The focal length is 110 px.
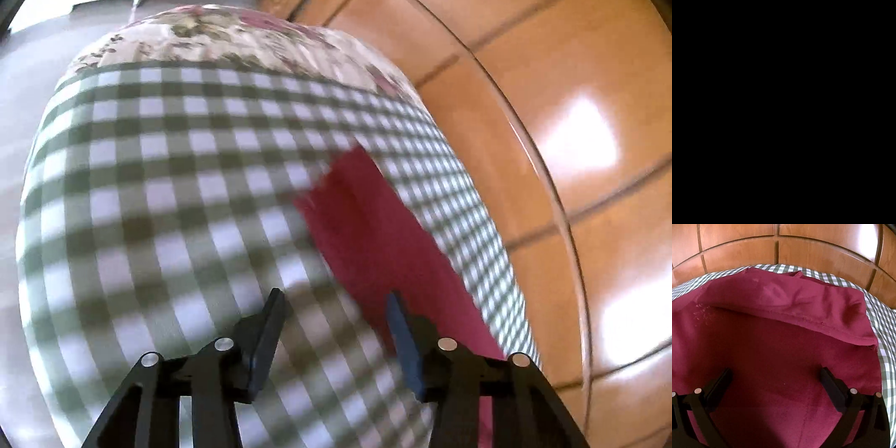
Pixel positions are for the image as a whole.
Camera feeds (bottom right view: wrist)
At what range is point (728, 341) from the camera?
128mm

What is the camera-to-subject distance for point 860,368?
11.1 centimetres

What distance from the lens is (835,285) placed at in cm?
27.1

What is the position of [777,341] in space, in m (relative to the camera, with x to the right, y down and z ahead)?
(-0.007, 0.007, 0.131)

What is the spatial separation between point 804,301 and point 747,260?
35.8cm

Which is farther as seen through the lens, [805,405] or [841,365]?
[841,365]

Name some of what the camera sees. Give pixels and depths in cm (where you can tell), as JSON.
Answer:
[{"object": "maroon garment", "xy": [758, 348], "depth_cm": 12.5}, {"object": "checked cloth", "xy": [892, 341]}]

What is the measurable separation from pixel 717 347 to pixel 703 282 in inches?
14.09

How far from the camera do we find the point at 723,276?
0.292m

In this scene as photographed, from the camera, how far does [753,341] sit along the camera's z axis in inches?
5.12

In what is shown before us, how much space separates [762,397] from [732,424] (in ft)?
0.153

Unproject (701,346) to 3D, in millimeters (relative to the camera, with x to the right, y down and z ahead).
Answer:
(-118, 14, 119)

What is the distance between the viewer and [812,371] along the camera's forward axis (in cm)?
11.3

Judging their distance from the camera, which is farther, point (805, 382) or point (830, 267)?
point (830, 267)

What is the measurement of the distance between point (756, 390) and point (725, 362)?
5.1 cm

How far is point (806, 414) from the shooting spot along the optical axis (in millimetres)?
85

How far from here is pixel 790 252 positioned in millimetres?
301

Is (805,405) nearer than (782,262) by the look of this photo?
Yes
